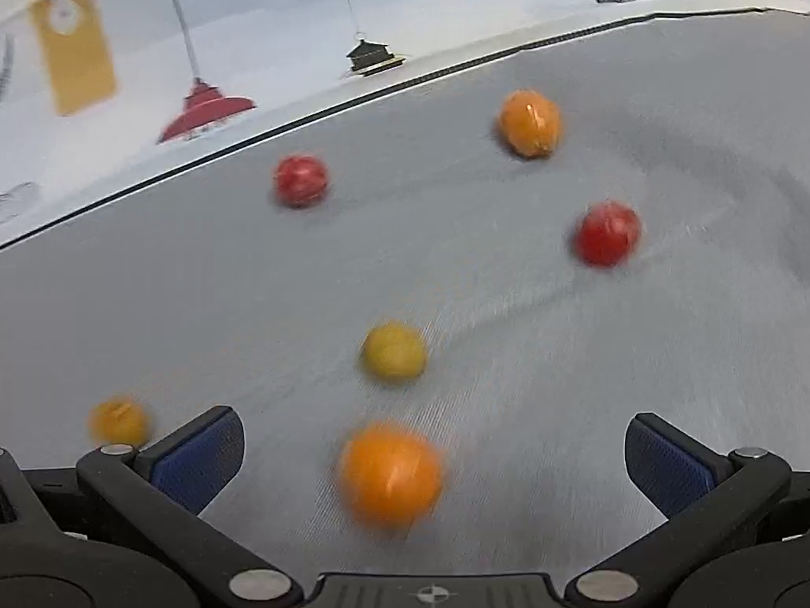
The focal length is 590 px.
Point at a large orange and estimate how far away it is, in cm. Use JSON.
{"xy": [392, 483], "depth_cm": 19.3}
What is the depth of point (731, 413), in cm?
21.0
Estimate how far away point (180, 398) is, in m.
0.254
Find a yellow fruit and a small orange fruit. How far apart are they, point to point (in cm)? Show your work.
Yellow fruit: pixel (394, 353), depth ~ 24.2 cm
Small orange fruit: pixel (528, 123), depth ~ 32.4 cm
Offset across the image ~ 13.7 cm
Depth offset = 32.4 - 24.2 = 8.2 cm
Distance = sqrt(offset across the image**2 + depth offset**2) = sqrt(13.7**2 + 8.2**2) = 16.0 cm
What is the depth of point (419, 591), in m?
0.057
